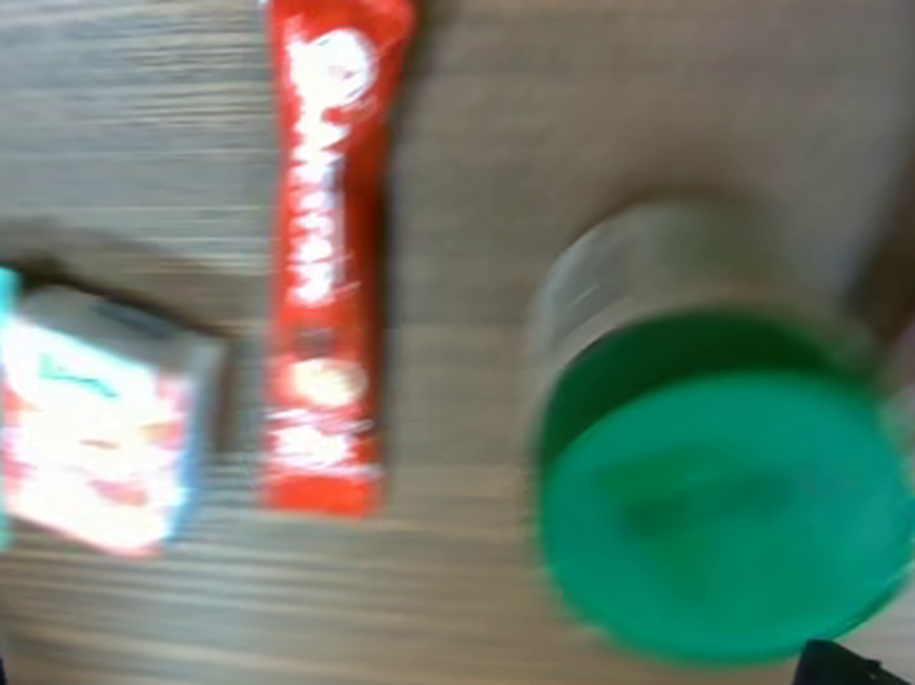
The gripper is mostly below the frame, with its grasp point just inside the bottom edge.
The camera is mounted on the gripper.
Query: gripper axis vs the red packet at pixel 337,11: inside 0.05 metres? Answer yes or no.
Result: No.
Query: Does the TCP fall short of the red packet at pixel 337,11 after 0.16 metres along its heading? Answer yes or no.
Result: No.
